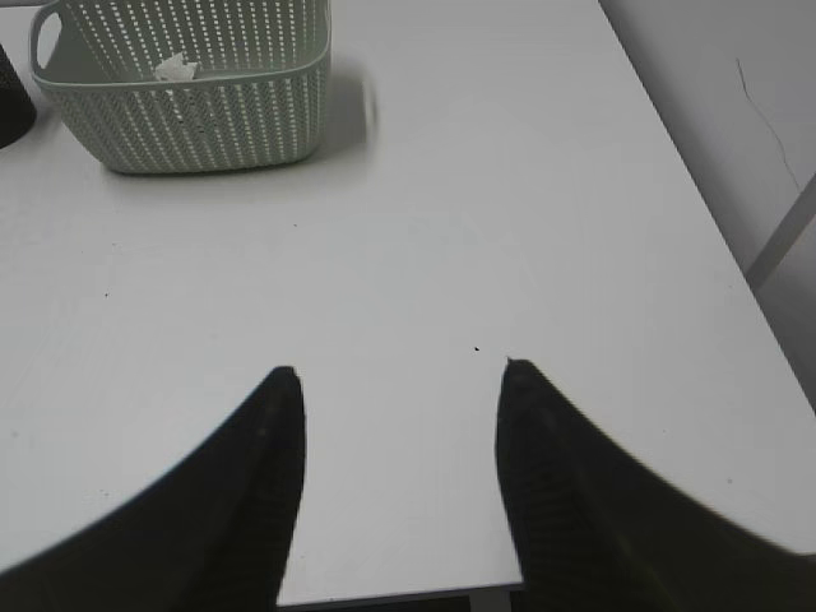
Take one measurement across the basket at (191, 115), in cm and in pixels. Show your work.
Actual size ≈ 19.1 cm
Edge pixels: (37, 87), (329, 87)
Apparent size = 329 - 37 = 292 px
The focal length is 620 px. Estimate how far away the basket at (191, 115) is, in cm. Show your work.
Depth = focal length × actual size / apparent size = 620 × 19.1 / 292 = 40.6 cm
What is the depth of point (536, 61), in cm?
57.6
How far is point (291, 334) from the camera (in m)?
0.40
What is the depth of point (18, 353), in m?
0.39
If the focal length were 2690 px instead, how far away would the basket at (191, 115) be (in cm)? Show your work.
Depth = focal length × actual size / apparent size = 2690 × 19.1 / 292 = 176.0 cm
